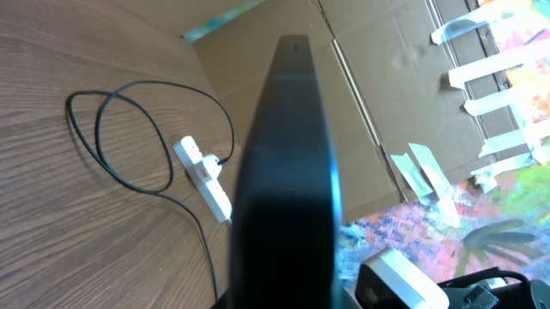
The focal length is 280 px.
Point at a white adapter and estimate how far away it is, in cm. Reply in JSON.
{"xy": [203, 168], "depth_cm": 57.4}
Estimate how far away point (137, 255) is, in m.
0.385
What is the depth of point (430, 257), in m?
0.968
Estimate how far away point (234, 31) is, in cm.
93.6
